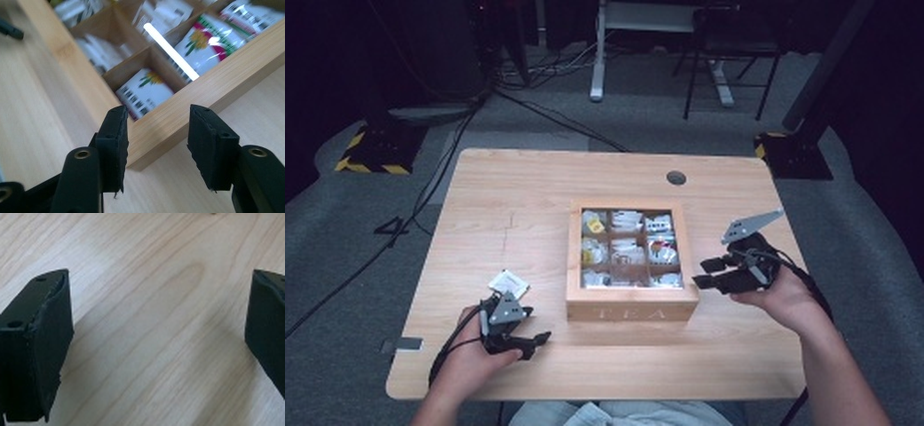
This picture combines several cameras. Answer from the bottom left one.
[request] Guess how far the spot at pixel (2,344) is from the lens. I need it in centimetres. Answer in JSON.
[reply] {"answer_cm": 6.5}
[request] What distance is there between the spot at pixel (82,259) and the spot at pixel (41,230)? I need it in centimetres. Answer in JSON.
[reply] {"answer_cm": 2.1}
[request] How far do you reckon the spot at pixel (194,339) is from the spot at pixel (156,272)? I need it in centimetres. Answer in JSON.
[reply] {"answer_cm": 2.8}
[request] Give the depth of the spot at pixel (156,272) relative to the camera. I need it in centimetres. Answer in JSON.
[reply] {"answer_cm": 11.8}
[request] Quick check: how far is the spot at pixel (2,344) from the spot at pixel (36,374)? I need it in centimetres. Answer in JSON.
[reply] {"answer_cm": 0.9}
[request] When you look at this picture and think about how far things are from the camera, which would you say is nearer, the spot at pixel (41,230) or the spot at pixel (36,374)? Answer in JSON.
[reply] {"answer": "spot at pixel (36,374)"}
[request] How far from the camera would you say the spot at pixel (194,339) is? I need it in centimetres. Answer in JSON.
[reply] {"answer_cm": 10.9}
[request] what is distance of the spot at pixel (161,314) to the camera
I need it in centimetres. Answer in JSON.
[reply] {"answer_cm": 11.1}
